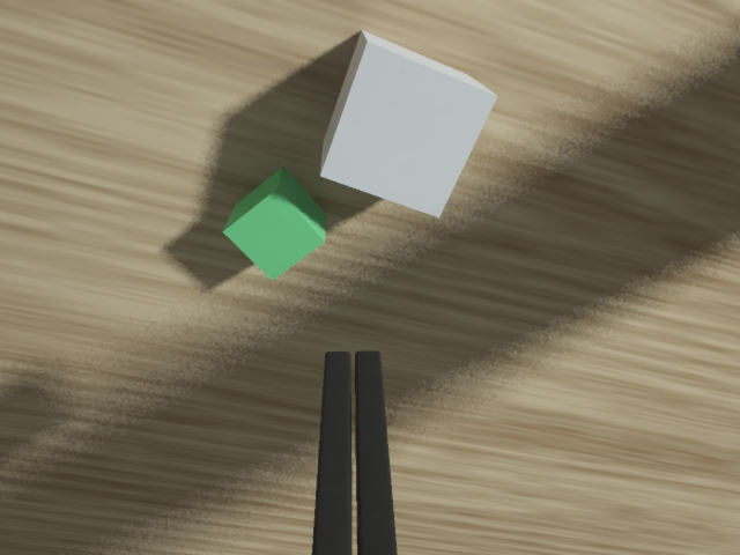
Input: what is distance of the cube located at 402,125 to the camera
Give it in mm. Reply in plain English.
Output: Roughly 134 mm from the viewpoint.
Input: what depth is the spot at 121,79 at
Give it in mm. Reply in plain English.
Output: The camera is 158 mm from the spot at 121,79.
Input: camera to the spot at 379,231 distance pls
Give it in mm. Reply in plain English.
Output: Close to 188 mm.
Input: Quick one: how much further out is the spot at 579,548 than the spot at 357,41? Give it in mm. Reply in plain English.
Output: Around 133 mm, I think.
Input: Tell me how far into the scene the spot at 393,21 sits, measured from the camera. Give it in mm. Reply in plain English.
Output: I'd say 154 mm.
Input: Distance between the cube located at 402,125 and the spot at 121,79 please
Give it in mm. Reply in plain English.
Output: My estimate is 90 mm.
